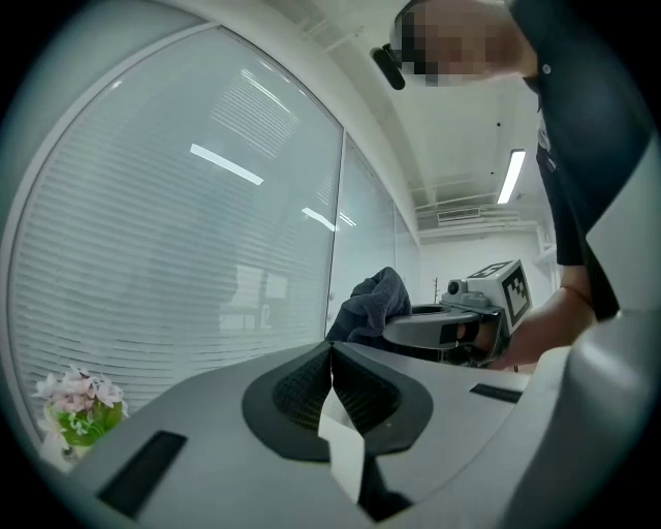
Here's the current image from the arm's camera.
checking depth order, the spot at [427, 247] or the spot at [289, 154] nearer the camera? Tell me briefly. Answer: The spot at [289, 154], by the look of it.
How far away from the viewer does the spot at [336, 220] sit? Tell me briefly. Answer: 78.9cm.
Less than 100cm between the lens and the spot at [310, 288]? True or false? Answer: True.
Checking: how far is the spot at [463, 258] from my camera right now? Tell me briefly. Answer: 257.6cm or so.
